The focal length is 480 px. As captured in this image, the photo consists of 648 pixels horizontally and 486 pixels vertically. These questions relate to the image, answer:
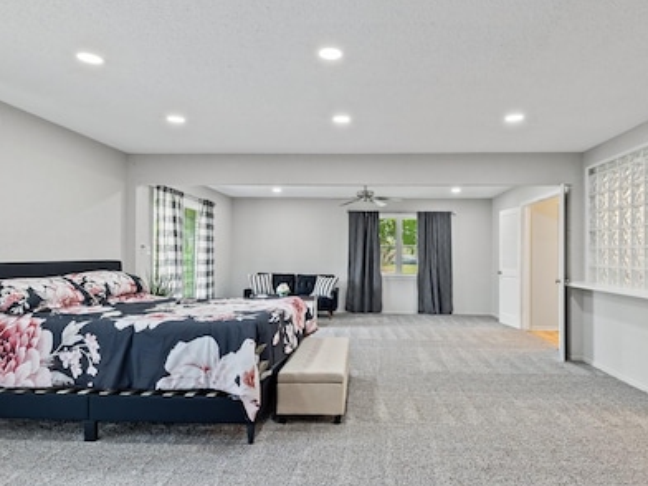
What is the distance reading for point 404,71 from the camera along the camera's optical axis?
3.01m

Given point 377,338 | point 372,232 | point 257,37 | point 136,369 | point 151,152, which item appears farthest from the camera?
point 372,232

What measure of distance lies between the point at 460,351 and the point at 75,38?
4.95m

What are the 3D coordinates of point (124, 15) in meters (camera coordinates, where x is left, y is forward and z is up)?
(0.95, 2.41, 1.09)

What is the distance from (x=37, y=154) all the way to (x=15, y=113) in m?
0.38

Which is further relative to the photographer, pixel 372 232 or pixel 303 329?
pixel 372 232

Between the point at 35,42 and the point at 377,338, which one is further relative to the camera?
the point at 377,338

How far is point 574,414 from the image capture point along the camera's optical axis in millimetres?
3426

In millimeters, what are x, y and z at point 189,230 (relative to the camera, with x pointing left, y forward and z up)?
(2113, 7833, 192)

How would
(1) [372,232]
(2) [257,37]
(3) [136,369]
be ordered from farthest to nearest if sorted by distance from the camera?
(1) [372,232], (3) [136,369], (2) [257,37]

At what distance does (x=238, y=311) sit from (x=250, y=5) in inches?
88.1

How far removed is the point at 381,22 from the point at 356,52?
0.38 m

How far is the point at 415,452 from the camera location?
2.80 metres

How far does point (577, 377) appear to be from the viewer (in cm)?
449

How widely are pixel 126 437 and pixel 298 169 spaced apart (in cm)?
329

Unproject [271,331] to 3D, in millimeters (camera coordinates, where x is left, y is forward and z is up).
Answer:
(356, 3408, -623)

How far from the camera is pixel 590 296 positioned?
512cm

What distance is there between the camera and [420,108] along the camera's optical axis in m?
3.73

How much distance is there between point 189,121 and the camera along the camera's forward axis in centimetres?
431

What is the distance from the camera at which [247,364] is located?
2997 millimetres

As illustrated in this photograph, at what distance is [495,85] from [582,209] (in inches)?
109

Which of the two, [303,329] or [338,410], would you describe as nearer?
[338,410]

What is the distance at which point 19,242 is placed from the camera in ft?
13.6
